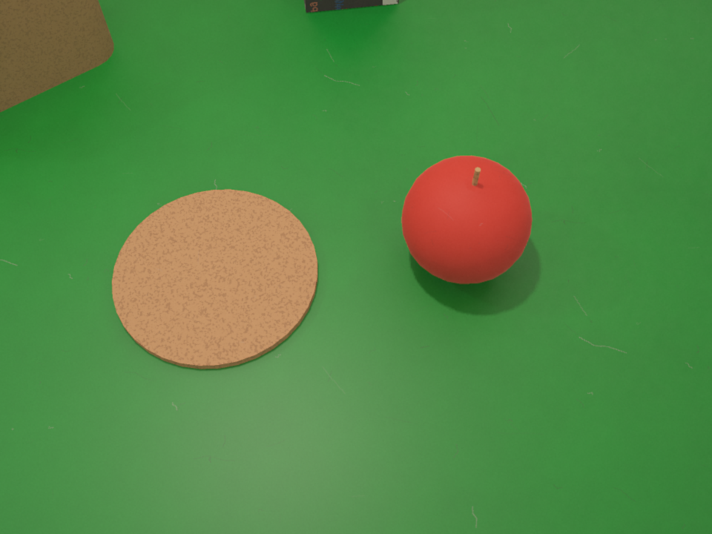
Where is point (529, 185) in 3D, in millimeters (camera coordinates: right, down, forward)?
(96, -45, 399)

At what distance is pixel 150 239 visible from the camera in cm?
37.4

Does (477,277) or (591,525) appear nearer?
(591,525)

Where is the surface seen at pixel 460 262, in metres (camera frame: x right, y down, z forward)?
(0.047, -0.002, 0.330)

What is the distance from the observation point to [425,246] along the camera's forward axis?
334mm

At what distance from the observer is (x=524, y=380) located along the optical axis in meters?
0.340

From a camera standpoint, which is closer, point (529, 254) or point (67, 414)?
point (67, 414)

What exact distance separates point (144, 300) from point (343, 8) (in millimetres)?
237

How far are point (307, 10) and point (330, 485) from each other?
0.303 metres

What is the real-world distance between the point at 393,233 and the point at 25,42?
0.758ft

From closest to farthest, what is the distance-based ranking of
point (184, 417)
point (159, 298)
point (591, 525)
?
point (591, 525) → point (184, 417) → point (159, 298)

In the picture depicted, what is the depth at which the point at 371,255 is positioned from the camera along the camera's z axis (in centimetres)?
37.5

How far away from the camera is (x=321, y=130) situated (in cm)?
41.9

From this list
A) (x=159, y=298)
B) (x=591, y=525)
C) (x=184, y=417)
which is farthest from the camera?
(x=159, y=298)

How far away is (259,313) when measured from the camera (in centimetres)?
35.3

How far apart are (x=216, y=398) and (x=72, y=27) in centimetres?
23.5

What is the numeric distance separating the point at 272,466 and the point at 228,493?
0.022m

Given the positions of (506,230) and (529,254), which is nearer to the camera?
(506,230)

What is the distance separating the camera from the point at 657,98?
0.433 m

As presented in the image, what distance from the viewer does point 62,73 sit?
43.3cm

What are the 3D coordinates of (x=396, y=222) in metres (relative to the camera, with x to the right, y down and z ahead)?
(0.021, -0.024, 0.386)

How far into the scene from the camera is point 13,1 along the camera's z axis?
1.256 ft
